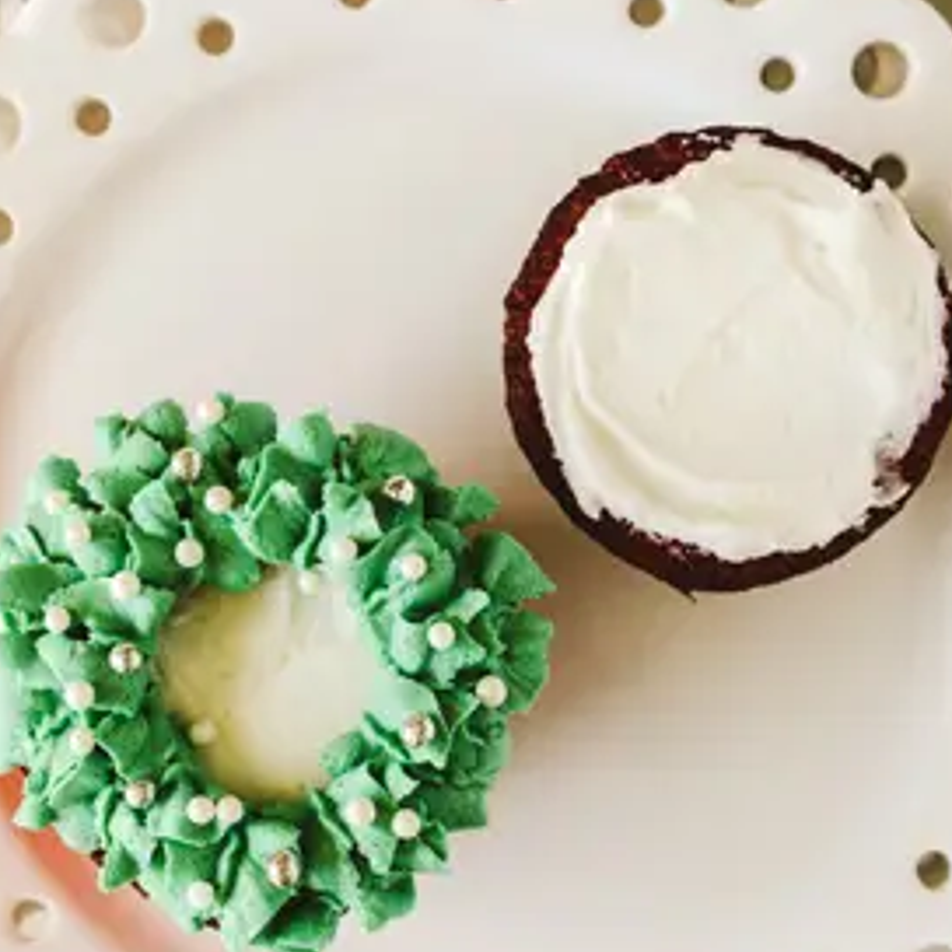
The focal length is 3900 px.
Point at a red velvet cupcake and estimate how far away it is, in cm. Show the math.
Position in the image: (729, 358)
Edges: (729, 589), (733, 127)
Apparent size = √((733 - 729)² + (589 - 127)²) = 462 px
Actual size ≈ 6.6 cm
Depth = focal length × actual size / apparent size = 3900 × 6.6 / 462 = 55.7 cm
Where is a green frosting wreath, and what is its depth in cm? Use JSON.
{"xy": [229, 540], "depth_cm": 55.0}
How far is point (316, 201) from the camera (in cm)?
59.3
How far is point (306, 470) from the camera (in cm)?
54.9
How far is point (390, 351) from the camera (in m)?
0.591
